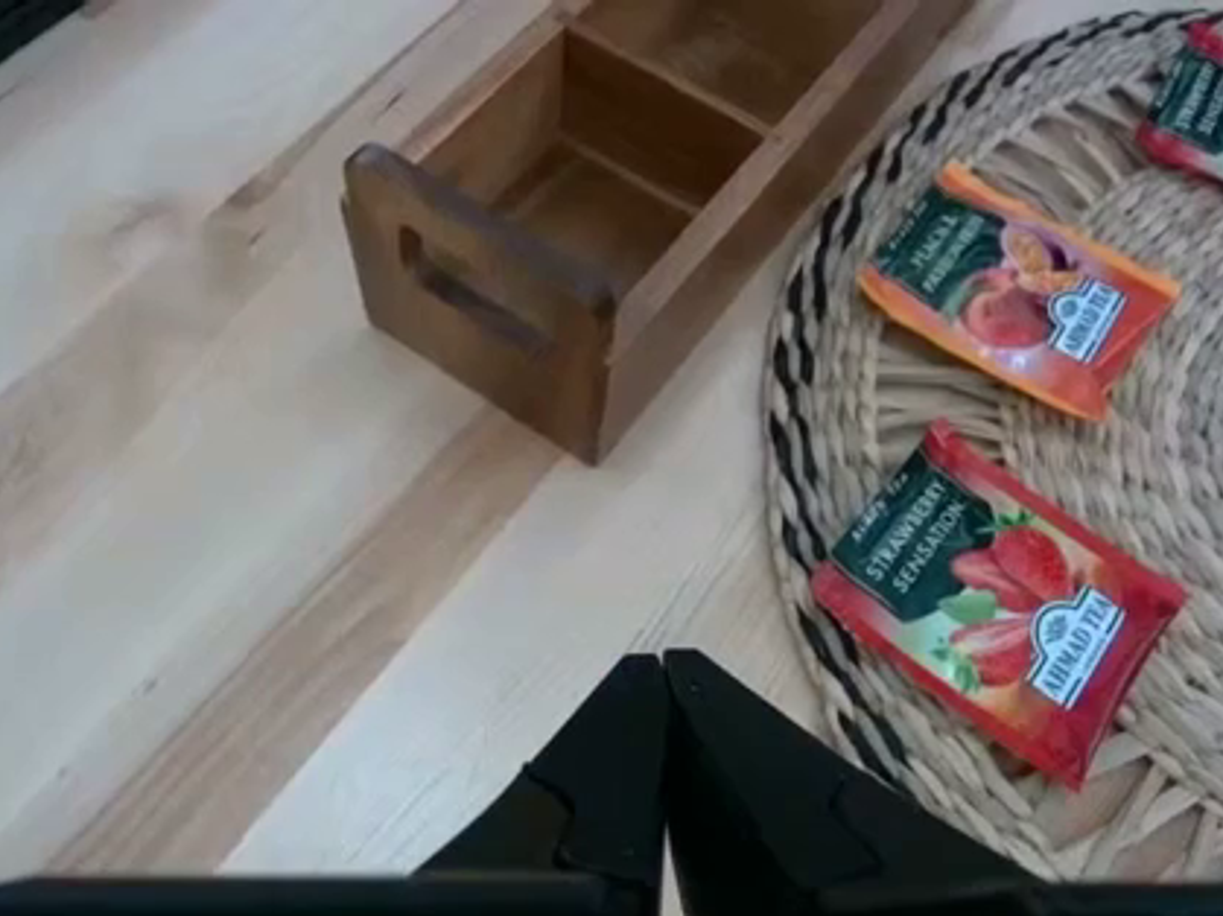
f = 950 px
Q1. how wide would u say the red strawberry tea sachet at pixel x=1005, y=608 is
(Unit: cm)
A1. 7.5 cm

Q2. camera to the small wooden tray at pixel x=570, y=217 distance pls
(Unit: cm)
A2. 27.7 cm

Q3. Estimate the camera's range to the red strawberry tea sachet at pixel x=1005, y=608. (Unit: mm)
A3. 232 mm

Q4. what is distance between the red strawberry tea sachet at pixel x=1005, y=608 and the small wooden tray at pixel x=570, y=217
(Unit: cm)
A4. 16.1 cm

